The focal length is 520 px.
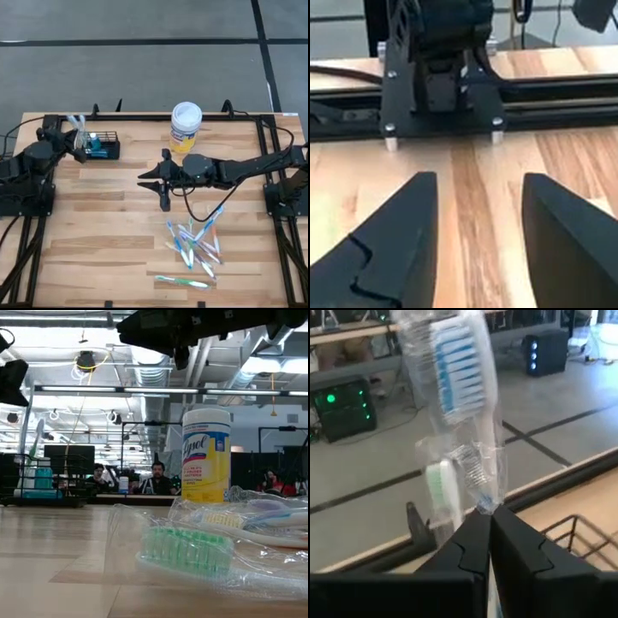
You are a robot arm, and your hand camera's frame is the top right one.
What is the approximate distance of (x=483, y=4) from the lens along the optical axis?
45.8 cm

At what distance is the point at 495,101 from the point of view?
0.541m

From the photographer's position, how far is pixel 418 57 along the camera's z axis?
1.607ft

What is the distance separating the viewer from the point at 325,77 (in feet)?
2.061

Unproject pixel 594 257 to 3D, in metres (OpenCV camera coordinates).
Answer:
(0.017, 0.013, 0.070)

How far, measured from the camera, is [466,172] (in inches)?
19.53

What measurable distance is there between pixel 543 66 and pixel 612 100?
11.2 centimetres

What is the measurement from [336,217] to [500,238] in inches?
5.56

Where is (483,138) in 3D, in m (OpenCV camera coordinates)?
(0.019, -0.017, 0.537)

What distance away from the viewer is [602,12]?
27.8 cm

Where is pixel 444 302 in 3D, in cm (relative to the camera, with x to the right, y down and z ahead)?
(-1.5, 10.6, 38.4)

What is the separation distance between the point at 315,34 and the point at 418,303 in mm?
2654

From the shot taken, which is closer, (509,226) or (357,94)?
(509,226)

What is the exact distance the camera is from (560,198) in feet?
0.298

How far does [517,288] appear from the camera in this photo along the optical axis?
39.4cm

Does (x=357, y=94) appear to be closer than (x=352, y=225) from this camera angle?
No

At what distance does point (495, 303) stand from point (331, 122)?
0.830 feet

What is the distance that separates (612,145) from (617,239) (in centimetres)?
47.1

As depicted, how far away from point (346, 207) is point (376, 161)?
2.62 inches

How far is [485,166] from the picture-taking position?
0.505 meters
